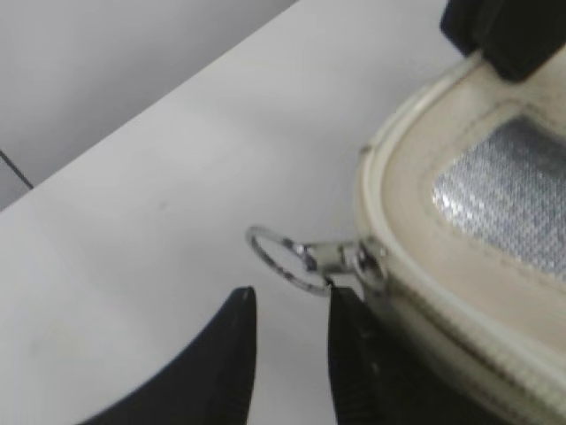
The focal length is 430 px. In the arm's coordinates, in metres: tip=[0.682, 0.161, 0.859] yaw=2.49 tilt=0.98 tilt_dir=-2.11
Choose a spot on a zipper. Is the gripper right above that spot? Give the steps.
Zipper: pixel (460, 332)
Going straight down, the gripper lands at: (325, 401)
Gap right in the image ≈ 0.036 m
Gap up in the image ≈ -0.013 m (as if seen from straight overhead; perspective puts the point's pixel above the landing spot)
Image right, in the arm's axes = (cos(yaw), sin(yaw)) = (cos(2.49), sin(2.49)) = (-0.795, 0.606)
Image up, in the arm's axes = (-sin(yaw), cos(yaw)) = (-0.606, -0.795)
Move = gap right · image right + gap up · image up = 0.036 · (-0.795, 0.606) + (-0.013) · (-0.606, -0.795) = (-0.021, 0.032) m
New position = tip + move = (0.682, 0.161) + (-0.021, 0.032) = (0.661, 0.193) m
Length of the move = √((-0.021)² + 0.032²) = 0.038 m
Lined up (within 0.02 m)? 0.038 ≥ 0.02, so no
